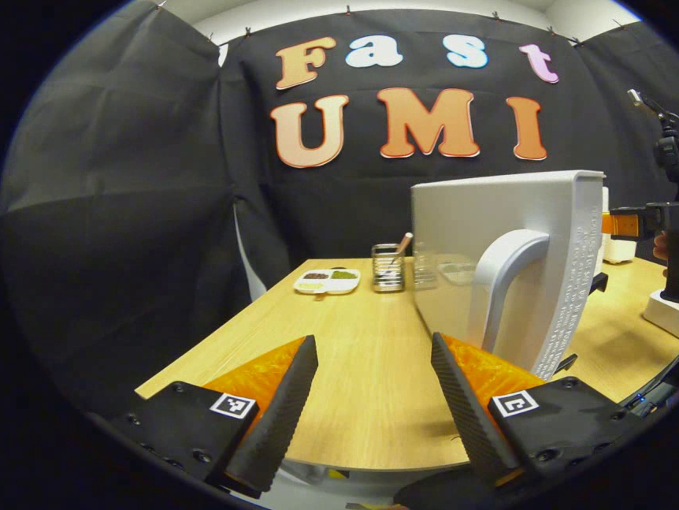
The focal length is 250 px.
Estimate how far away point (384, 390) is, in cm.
24.7
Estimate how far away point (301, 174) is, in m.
0.927
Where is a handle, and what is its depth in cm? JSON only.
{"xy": [517, 247], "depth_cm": 12.5}
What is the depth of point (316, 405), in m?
0.219
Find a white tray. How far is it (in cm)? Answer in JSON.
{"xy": [308, 286], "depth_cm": 59.9}
